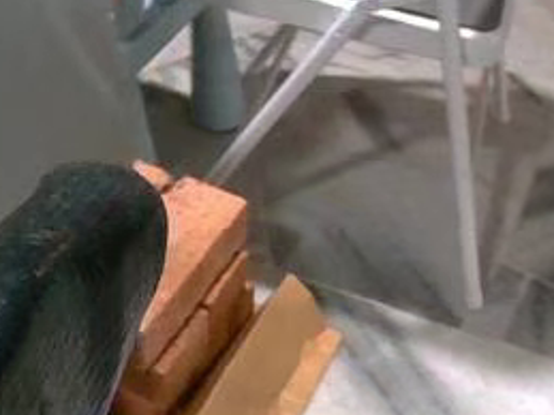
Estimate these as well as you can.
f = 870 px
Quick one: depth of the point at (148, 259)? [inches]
4 in
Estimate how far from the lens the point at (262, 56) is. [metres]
1.33 m
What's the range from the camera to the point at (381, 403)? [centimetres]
96 cm
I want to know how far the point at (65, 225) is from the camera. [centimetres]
9 cm
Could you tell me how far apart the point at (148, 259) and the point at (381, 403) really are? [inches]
35 in
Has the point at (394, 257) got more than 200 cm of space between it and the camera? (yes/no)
no
